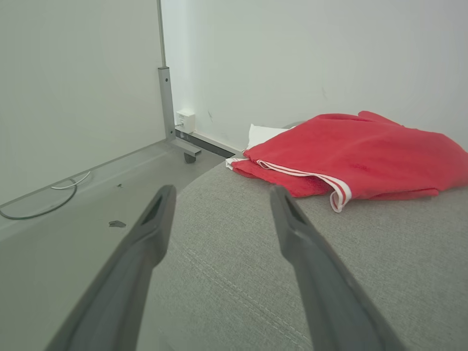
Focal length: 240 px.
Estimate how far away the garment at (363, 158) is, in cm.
30.6
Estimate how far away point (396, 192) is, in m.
0.280
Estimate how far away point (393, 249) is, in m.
0.235
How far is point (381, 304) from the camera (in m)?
0.200
